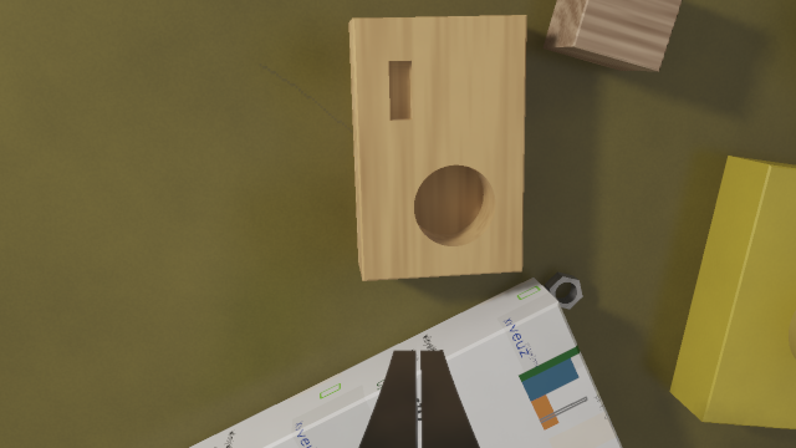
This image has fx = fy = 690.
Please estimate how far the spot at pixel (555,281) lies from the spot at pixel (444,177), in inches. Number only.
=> 2
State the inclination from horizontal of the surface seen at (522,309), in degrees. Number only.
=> 90
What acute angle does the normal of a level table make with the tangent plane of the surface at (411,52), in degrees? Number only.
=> 90
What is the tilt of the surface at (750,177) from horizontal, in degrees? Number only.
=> 90
